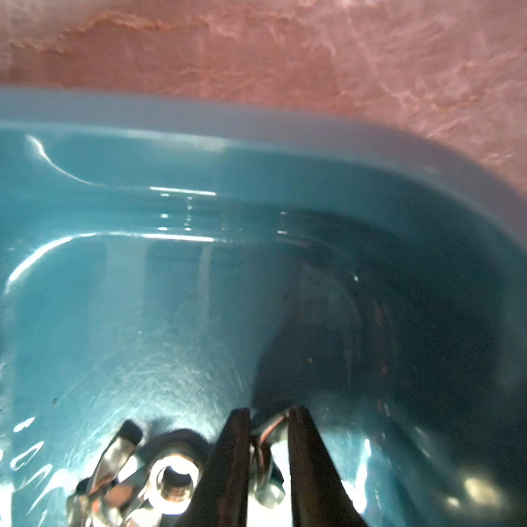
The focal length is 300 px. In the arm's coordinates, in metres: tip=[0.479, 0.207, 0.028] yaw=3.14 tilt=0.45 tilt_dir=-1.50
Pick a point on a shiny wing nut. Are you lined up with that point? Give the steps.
Shiny wing nut: pixel (265, 483)
Spot straight below the gripper: (267, 415)
Error right in the image ≈ -0.001 m
Error up in the image ≈ -0.021 m
Image right, in the arm's axes = (cos(yaw), sin(yaw)) = (cos(3.14), sin(3.14)) = (-1.000, 0.002)
Image up, in the arm's axes = (-sin(yaw), cos(yaw)) = (-0.002, -1.000)
Move = error right × image right + error up × image up = -0.001 × (-1.000, 0.002) + (-0.021) × (-0.002, -1.000) = (0.001, 0.021) m
New position = tip + move = (0.479, 0.207) + (0.001, 0.021) = (0.480, 0.228) m
Length of the move = √(0.001² + 0.021²) = 0.021 m
Lined up (within 0.02 m)? 0.021 ≥ 0.02, so no
